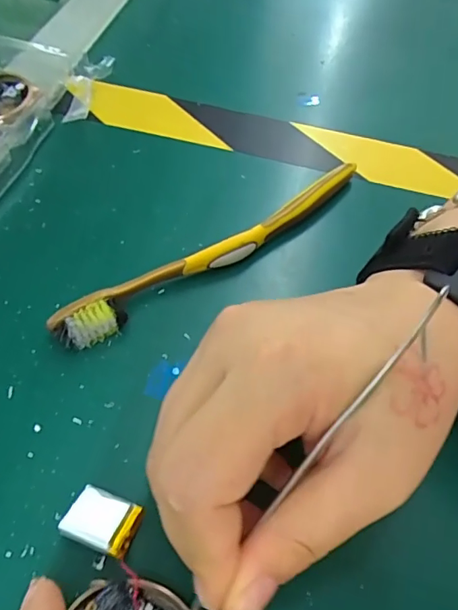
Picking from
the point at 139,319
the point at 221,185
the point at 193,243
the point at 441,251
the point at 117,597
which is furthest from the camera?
the point at 221,185

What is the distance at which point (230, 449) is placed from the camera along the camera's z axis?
4.80 inches

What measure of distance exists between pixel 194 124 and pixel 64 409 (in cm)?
19.0

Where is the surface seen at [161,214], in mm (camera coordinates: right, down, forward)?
(-35, -48, 258)

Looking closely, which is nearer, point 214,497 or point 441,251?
point 214,497

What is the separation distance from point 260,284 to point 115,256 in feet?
0.235

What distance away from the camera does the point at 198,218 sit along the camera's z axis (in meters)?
0.259

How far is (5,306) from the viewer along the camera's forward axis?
0.217 metres

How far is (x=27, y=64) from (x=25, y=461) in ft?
0.834

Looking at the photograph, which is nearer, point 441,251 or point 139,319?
point 441,251

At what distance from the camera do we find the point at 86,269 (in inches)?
9.13

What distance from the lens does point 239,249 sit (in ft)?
0.765

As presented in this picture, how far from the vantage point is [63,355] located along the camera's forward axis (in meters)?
0.206

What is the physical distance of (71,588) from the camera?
0.161 meters

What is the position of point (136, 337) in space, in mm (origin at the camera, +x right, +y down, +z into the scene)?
(-40, 14, 214)

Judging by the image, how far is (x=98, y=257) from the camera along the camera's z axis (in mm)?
238

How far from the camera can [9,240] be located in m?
0.239

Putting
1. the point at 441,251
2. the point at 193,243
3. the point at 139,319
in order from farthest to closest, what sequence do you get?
the point at 193,243, the point at 139,319, the point at 441,251

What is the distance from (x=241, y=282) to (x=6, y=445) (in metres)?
0.122

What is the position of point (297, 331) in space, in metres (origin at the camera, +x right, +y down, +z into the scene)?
(0.019, 0.007, 0.134)

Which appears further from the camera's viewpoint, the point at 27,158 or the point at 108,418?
the point at 27,158

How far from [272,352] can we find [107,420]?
9.1 centimetres

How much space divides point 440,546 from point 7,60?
353 mm
